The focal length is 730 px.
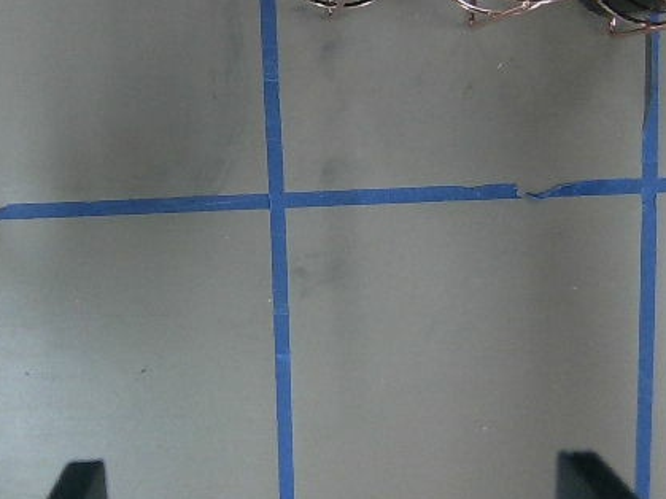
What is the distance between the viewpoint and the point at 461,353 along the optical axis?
1.629 feet

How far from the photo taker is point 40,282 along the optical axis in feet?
1.54

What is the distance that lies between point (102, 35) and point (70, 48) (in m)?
0.02

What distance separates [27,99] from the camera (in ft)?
1.47

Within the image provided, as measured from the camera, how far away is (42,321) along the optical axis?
18.71 inches

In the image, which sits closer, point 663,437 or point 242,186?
point 242,186

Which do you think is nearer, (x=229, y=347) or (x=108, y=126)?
(x=108, y=126)

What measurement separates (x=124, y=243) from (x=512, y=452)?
292 mm

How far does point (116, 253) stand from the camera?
18.51 inches

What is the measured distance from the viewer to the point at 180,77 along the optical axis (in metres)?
0.45

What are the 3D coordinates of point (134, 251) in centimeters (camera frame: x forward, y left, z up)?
(47.1, 12.9, -0.2)

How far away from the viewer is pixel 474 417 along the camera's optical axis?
1.657 ft

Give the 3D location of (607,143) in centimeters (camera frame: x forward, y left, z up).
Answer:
(47.7, -17.4, 6.8)

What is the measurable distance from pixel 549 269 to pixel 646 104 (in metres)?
0.12

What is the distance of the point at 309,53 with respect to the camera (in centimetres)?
45.4

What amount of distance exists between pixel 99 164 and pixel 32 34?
91mm

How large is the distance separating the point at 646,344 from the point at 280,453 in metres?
0.25

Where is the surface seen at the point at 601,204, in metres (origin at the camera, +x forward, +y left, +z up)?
(0.484, -0.171, 0.030)

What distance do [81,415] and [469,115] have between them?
1.055ft

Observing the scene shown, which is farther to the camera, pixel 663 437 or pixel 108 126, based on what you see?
pixel 663 437

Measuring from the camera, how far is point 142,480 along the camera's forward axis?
50.0 cm

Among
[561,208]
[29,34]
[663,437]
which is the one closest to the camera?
[29,34]

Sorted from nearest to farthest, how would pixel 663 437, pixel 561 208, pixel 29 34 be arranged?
pixel 29 34
pixel 561 208
pixel 663 437
